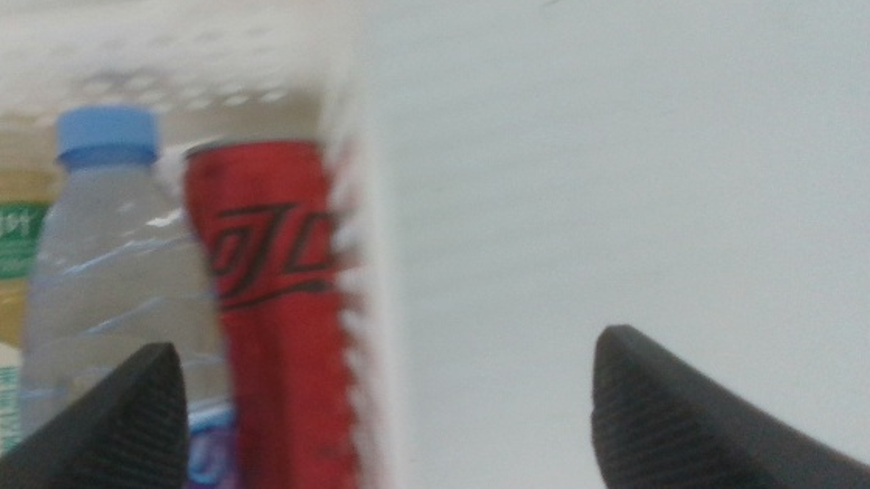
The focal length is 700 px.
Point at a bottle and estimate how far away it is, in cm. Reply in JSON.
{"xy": [118, 295], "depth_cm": 20.3}
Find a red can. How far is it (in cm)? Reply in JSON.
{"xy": [257, 183], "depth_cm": 24.6}
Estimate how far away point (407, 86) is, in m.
0.320
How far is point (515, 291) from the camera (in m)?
0.311
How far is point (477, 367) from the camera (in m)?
0.306
